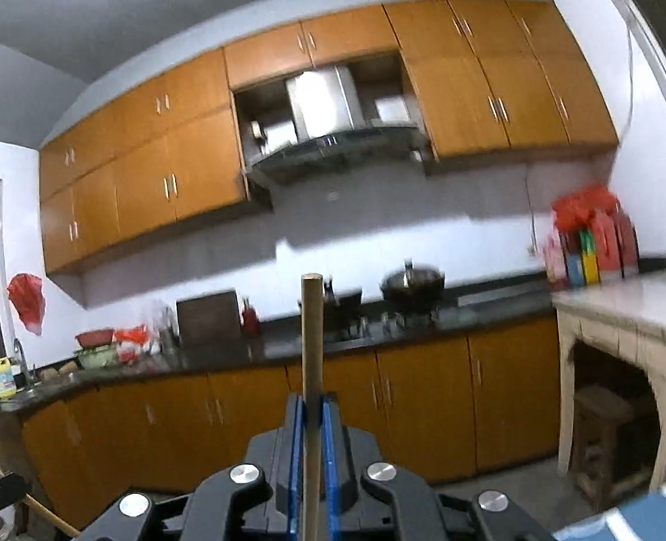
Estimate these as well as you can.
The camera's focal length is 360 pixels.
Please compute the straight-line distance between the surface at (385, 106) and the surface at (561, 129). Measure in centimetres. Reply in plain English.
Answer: The distance from the surface at (385, 106) to the surface at (561, 129) is 100.6 cm.
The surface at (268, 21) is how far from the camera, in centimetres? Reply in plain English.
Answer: The depth of the surface at (268, 21) is 168.9 cm.
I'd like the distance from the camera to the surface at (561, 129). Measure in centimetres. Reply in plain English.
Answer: The distance from the camera to the surface at (561, 129) is 145.8 cm.
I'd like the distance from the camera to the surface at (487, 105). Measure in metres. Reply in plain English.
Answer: Relative to the camera, the surface at (487, 105) sits at a depth of 1.512 m.
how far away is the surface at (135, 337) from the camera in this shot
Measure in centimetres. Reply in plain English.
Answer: The depth of the surface at (135, 337) is 206.9 cm.
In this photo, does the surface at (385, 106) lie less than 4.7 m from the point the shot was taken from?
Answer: yes
